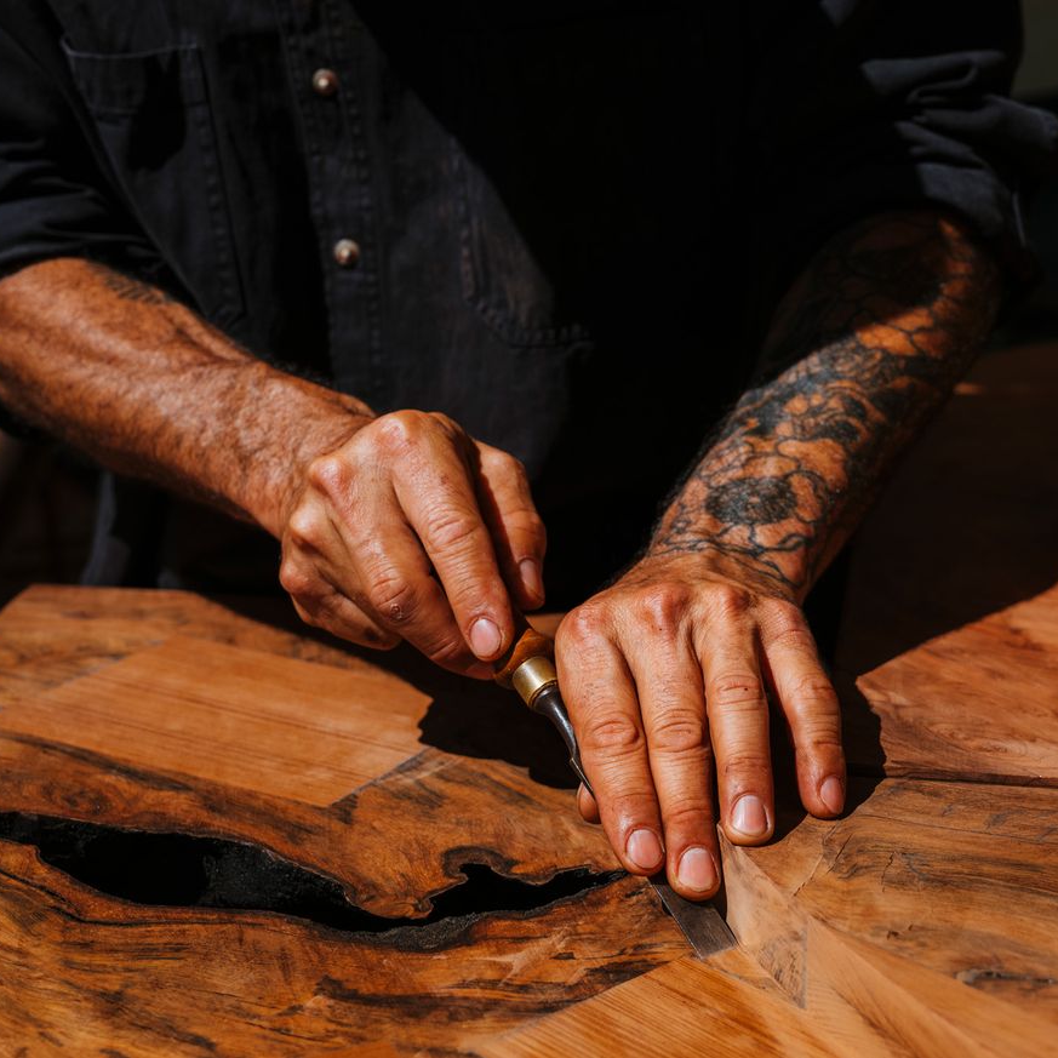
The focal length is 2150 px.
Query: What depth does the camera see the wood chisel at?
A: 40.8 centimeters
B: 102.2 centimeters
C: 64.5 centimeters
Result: B: 102.2 centimeters
